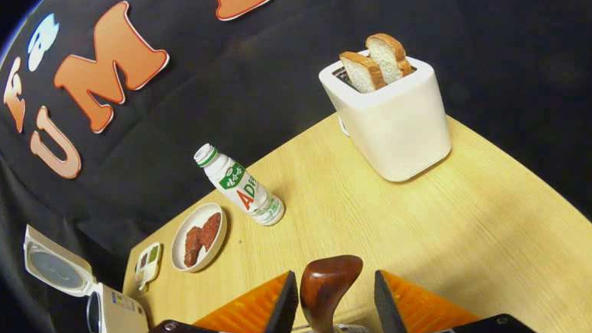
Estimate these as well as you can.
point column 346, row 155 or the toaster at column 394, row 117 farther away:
Point column 346, row 155
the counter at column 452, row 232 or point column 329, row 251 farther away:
Point column 329, row 251
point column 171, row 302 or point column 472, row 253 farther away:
Point column 171, row 302
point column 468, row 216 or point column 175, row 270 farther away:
Point column 175, row 270
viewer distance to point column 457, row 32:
49.5 centimetres
